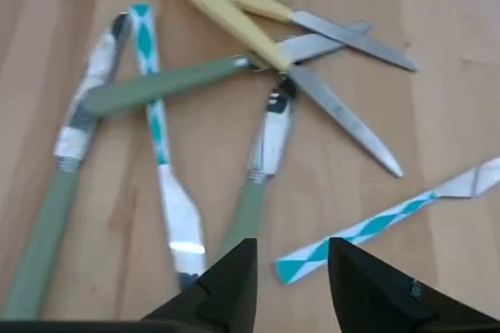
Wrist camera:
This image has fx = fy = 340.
Input: To bring the green-handled knife at (22, 304) and the gripper together by moving only the gripper, which way should it go in the camera view: left or right?
Output: Left
Input: If something struck the yellow-handled knife at (352, 122) on its right as seen in the photo, would the yellow-handled knife at (352, 122) move toward the edge or the middle of the frame?
Output: The middle
Input: If the yellow-handled knife at (352, 122) is towed to the left on screen, is it being pulled toward the blue-patterned knife at (483, 176)?
Output: No
Input: If someone blew on the green-handled knife at (22, 304) from the side facing the middle of the photo, which way would it drift in the image, right or left?
Output: Left
